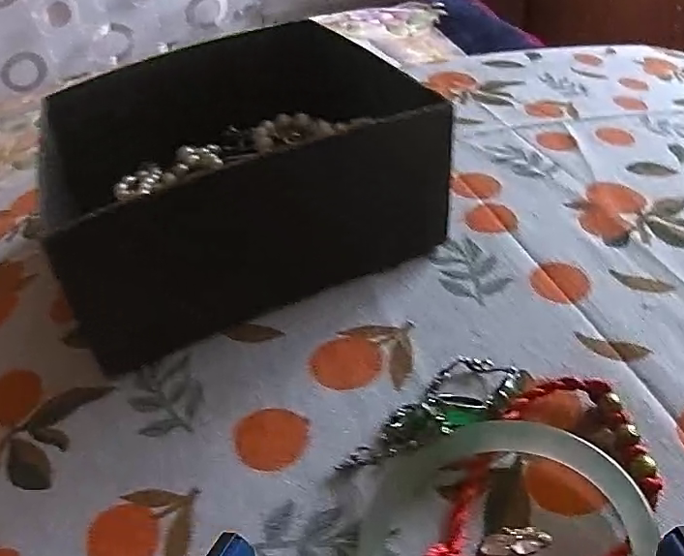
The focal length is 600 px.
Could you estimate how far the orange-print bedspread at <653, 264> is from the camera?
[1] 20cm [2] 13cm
1
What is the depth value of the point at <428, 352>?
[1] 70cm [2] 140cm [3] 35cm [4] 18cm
4
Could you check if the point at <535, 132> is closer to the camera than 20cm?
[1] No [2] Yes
1
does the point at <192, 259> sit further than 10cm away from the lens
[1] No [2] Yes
2
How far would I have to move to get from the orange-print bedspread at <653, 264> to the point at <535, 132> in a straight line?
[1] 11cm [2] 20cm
1
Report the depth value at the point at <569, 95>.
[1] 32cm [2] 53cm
1
